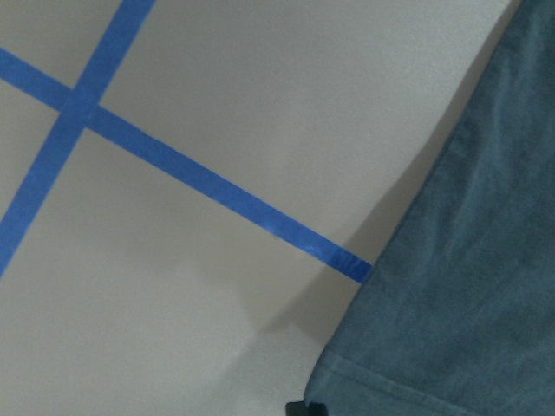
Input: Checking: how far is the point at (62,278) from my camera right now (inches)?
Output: ~6.6 in
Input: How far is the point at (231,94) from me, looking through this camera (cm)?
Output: ~16.3 cm
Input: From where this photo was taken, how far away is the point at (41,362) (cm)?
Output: ~17.3 cm
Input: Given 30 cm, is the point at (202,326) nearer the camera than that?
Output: yes
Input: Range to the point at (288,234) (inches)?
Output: ~7.0 in
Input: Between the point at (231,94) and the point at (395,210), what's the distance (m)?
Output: ~0.088 m
